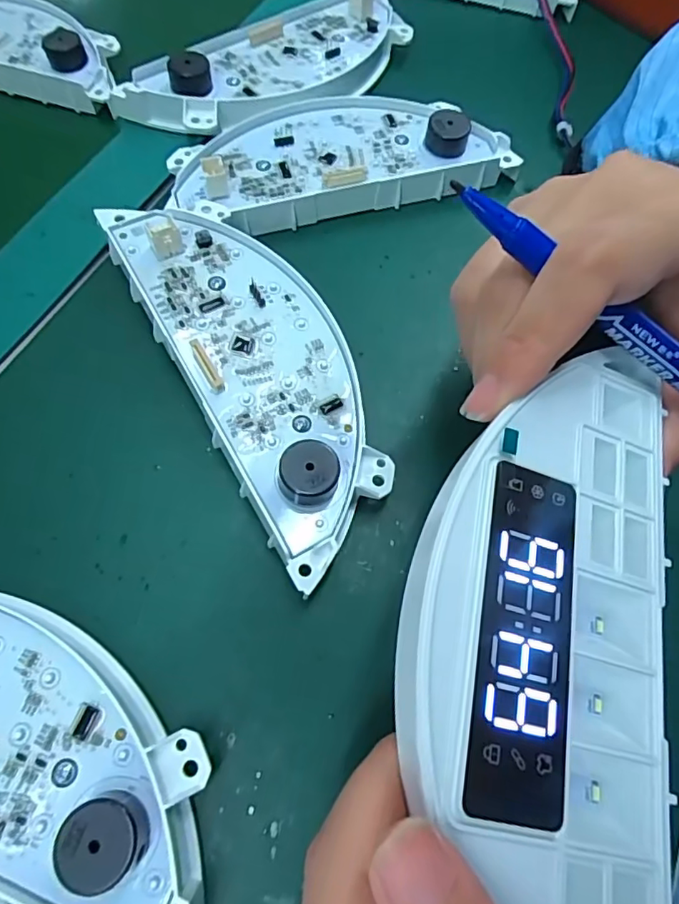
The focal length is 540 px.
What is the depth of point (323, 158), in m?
0.261
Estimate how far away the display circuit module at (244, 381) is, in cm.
22.0
